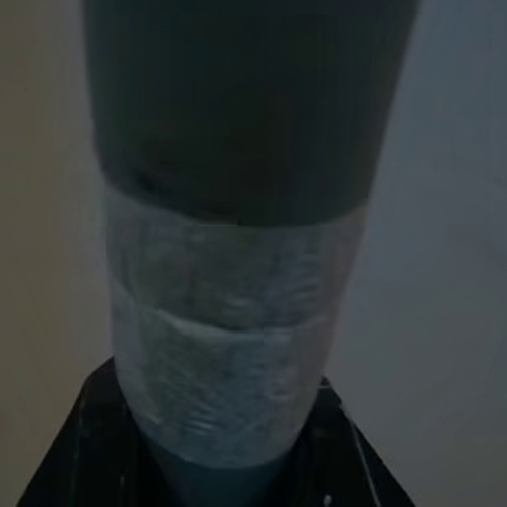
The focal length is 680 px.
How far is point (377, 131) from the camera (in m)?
0.058
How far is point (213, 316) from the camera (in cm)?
6.0
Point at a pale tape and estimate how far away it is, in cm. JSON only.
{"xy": [232, 342], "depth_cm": 6.2}
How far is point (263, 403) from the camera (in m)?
0.067
